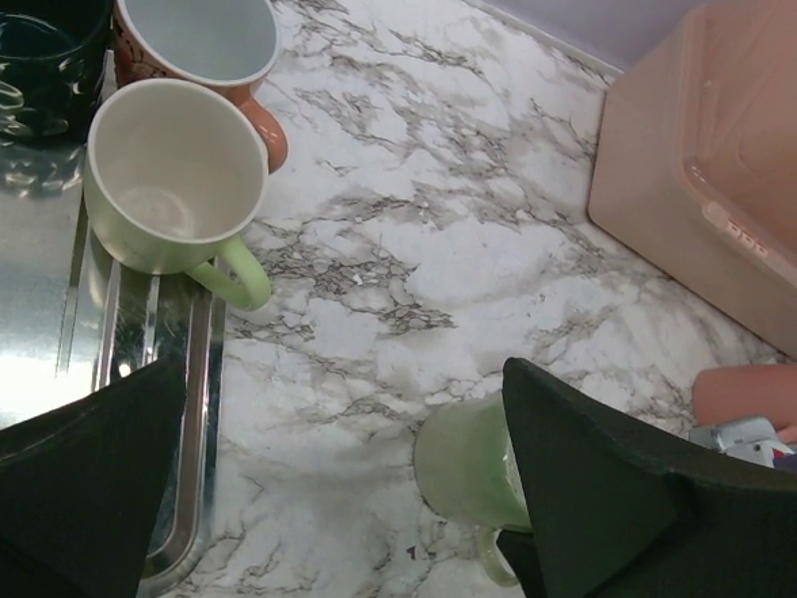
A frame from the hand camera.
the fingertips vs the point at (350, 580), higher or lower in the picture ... higher
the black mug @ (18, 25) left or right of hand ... left
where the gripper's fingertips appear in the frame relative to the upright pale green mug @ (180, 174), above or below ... below
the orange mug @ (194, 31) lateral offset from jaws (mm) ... 88 to the left
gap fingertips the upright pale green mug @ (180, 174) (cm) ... 23.1
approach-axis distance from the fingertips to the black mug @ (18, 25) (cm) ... 24.3
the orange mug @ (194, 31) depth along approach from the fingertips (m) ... 0.219
